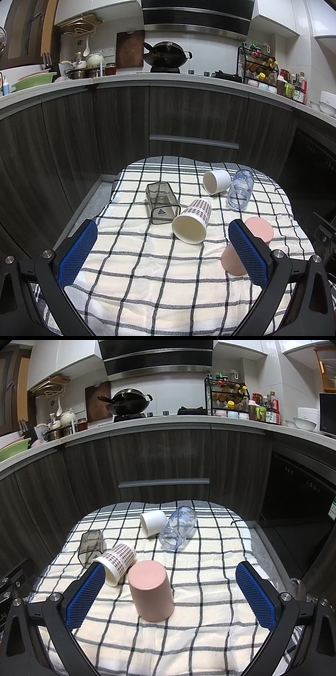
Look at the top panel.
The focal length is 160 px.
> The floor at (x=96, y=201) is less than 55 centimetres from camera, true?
no
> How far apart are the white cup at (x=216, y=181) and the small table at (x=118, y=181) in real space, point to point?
~29.4 centimetres
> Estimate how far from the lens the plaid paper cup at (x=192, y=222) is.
~28.8 centimetres
